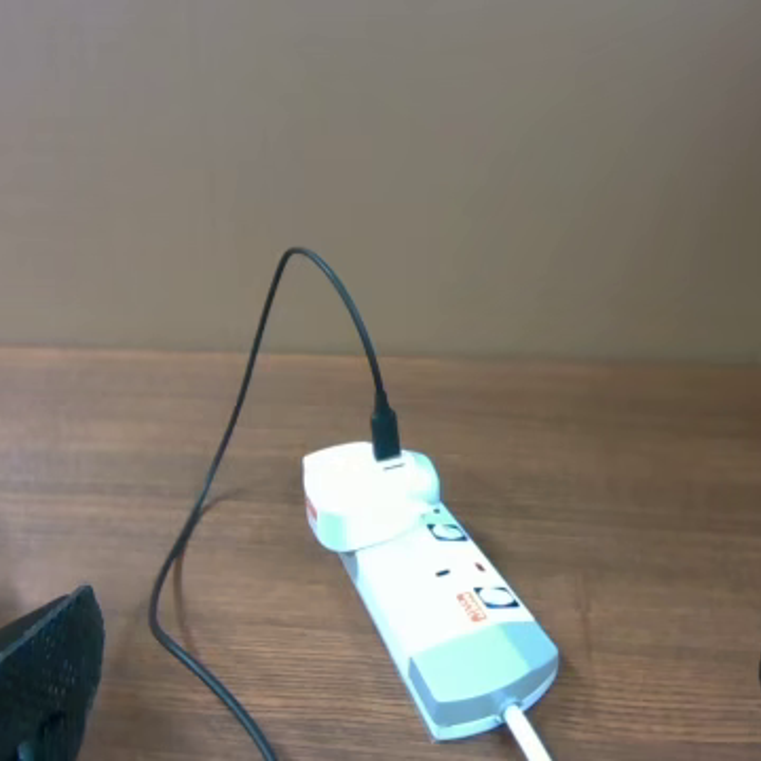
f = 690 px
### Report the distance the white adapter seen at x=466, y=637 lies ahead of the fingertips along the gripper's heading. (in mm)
I'd say 156 mm.

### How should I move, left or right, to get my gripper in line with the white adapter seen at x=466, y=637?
I'd say right.

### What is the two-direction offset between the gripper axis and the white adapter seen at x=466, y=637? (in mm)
It's 14 mm right and 158 mm down in the gripper's frame.

